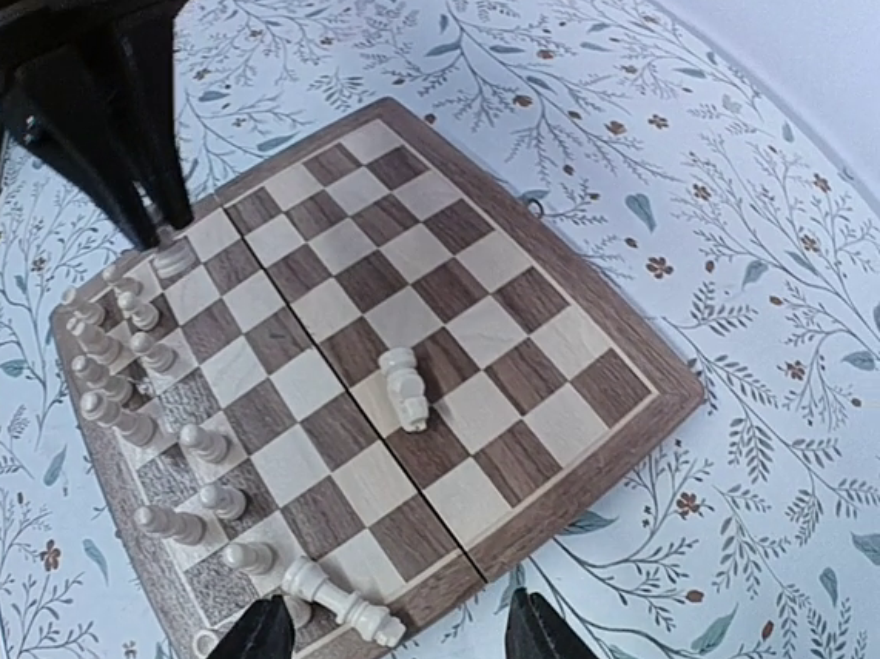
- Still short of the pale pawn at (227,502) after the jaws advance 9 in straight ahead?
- No.
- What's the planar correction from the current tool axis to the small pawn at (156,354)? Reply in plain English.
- In gripper coordinates, pointing the fingers straight at the small pawn at (156,354) calls for a shift of 5.0 in to the left and 1.1 in down.
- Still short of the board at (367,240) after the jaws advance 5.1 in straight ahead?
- Yes.
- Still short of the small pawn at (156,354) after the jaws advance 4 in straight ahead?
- Yes.
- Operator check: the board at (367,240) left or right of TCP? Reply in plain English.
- The lateral correction needed for the board at (367,240) is to the left.
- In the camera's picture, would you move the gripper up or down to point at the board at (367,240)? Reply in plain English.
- Judging by the wrist camera, the tool tip reaches alignment with the board at (367,240) by moving up.
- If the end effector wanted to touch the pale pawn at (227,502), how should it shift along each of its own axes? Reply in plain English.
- Using the gripper's own axes, the move from the fingertips to the pale pawn at (227,502) is 2.9 in to the left, 2.8 in down and 4.4 in forward.
